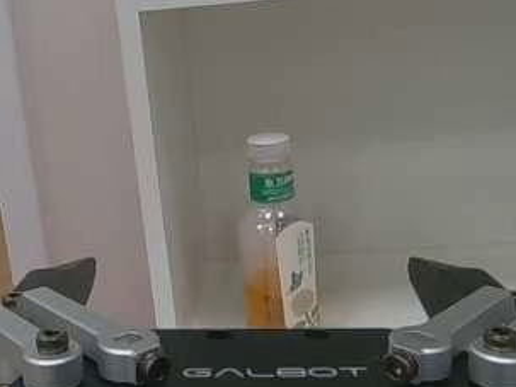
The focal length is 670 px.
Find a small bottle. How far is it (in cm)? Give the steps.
Location: (275, 236)
Opposite edges: (238, 233), (313, 227)
Size in pixels = √((313 − 238)² + (233 − 227)²) = 75 px
Real size ≈ 7.1 cm
Distance = focal length × real size ÷ size in pixels = 670 × 7.1 ÷ 75 = 63.4 cm
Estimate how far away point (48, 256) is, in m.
0.873
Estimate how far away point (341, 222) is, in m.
0.828
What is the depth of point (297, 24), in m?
0.782
